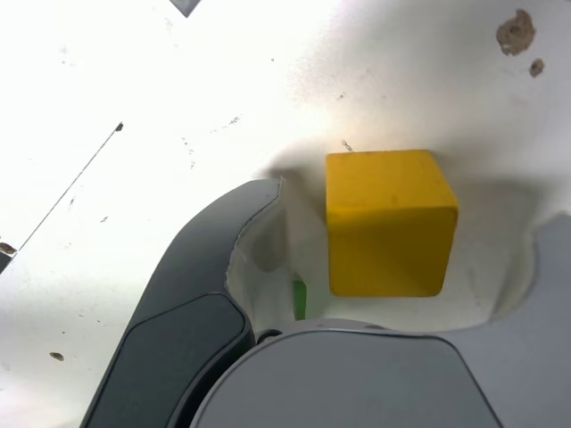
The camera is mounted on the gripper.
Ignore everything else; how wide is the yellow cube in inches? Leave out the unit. 1.5
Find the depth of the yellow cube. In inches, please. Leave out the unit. 4.2
